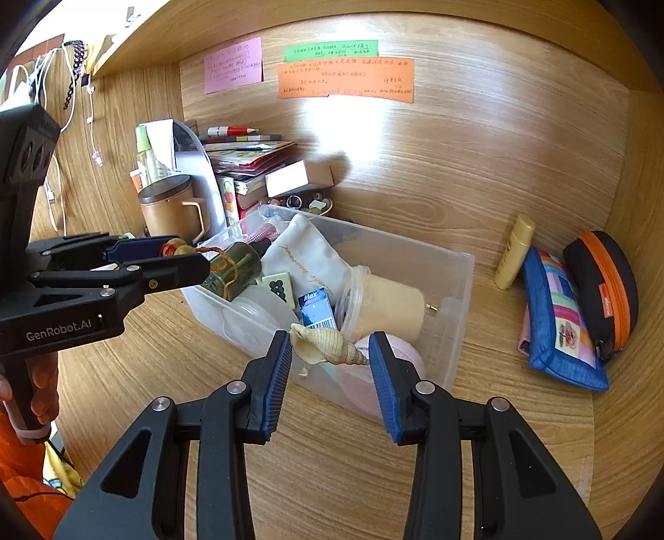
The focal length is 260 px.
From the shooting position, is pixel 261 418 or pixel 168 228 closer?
pixel 261 418

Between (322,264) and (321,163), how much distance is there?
0.181 meters

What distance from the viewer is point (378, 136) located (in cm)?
31.0

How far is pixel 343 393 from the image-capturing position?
16.9 centimetres

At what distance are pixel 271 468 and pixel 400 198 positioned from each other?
13.98 inches

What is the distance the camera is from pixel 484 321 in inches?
10.09

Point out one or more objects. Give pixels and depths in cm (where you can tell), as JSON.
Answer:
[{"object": "pink round case", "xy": [408, 356]}, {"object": "shell", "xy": [326, 344], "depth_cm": 11.5}]

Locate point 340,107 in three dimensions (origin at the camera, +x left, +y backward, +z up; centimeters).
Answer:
(-1.8, -30.5, 23.8)

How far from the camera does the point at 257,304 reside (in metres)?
0.189

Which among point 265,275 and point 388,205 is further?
point 388,205

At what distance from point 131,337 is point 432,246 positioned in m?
0.354

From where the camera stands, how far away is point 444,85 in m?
0.227

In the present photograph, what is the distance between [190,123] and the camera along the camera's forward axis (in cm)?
40.1

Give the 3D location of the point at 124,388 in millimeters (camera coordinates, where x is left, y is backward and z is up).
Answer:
(209, -183, -115)

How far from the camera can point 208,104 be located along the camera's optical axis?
0.382 metres

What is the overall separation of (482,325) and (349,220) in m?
0.251

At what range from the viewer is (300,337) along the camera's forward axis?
0.396ft

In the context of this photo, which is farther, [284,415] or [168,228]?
[168,228]
